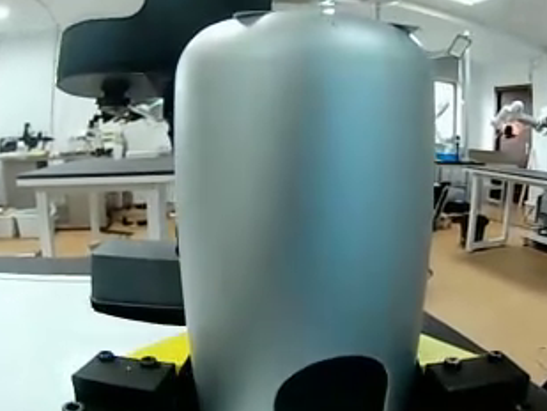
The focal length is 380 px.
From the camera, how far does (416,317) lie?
0.253ft

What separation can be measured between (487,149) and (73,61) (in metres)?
6.215

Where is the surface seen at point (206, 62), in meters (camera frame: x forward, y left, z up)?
(0.067, 0.013, 0.027)

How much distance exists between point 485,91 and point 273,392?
631.1 cm

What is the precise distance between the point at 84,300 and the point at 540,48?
6.476 metres

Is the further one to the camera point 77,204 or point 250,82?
point 77,204

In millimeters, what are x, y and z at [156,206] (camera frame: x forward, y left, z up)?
(1581, 511, -5)

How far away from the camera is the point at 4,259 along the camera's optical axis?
0.445 meters

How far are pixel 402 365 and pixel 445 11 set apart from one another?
16.413 ft

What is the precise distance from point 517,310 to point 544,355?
50.9 centimetres

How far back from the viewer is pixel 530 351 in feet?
4.512

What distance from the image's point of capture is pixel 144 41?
0.497ft

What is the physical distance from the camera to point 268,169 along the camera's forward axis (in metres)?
0.064

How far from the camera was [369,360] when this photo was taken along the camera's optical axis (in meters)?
0.070

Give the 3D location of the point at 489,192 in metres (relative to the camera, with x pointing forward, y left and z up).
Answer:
(5.201, -3.388, 0.200)

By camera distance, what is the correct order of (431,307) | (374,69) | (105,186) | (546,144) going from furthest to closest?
(546,144) → (431,307) → (105,186) → (374,69)

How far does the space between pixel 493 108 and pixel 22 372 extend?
6371 mm

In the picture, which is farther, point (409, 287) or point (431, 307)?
point (431, 307)

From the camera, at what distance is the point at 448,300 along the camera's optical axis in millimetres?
2047

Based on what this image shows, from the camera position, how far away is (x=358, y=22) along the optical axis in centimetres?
6.4

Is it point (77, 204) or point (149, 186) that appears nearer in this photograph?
point (149, 186)

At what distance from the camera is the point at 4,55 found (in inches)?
159.19

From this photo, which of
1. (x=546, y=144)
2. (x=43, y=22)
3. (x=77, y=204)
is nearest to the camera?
(x=77, y=204)
